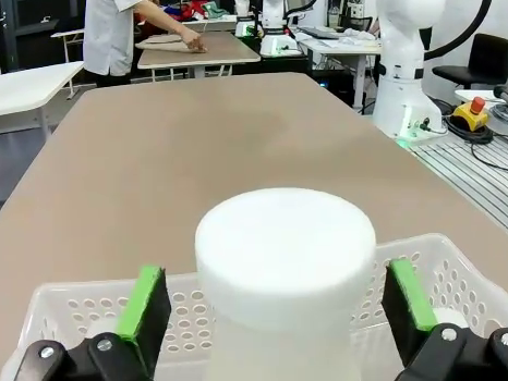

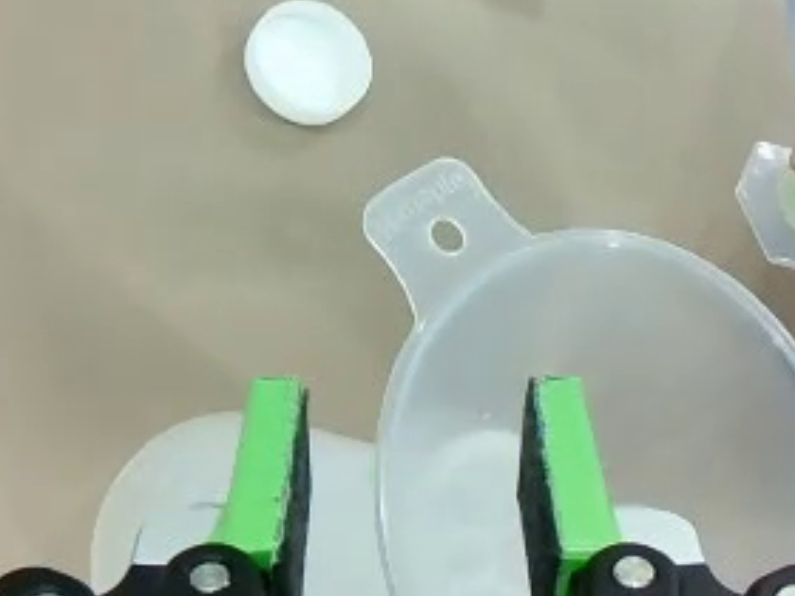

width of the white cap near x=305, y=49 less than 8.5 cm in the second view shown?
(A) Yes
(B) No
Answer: A
